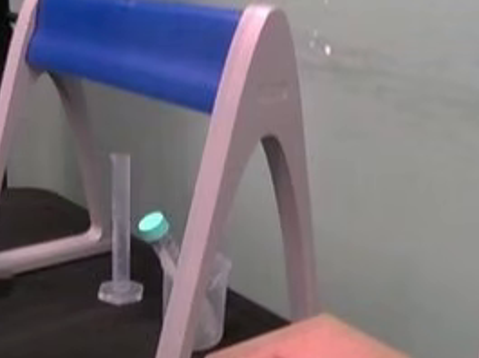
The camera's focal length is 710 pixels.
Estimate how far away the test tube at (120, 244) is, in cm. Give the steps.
Real size ≈ 13.8 cm
Endpoints: (120, 154), (120, 304)
Size in the image = 304 − 154 = 150 px
Depth = focal length × real size / size in the image = 710 × 13.8 / 150 = 65.3 cm
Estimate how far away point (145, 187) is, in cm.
124.0
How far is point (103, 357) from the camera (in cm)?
55.6
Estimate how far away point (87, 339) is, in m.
0.579
